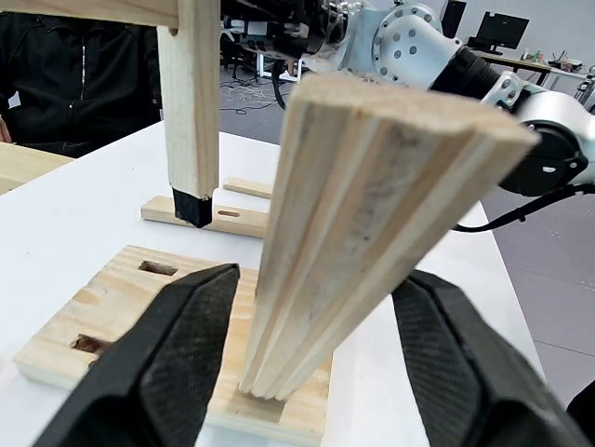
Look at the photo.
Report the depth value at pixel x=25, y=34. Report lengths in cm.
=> about 81.1 cm
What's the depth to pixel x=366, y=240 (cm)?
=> about 6.6 cm
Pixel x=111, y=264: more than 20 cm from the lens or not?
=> yes
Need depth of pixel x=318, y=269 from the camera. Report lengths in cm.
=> about 7.8 cm
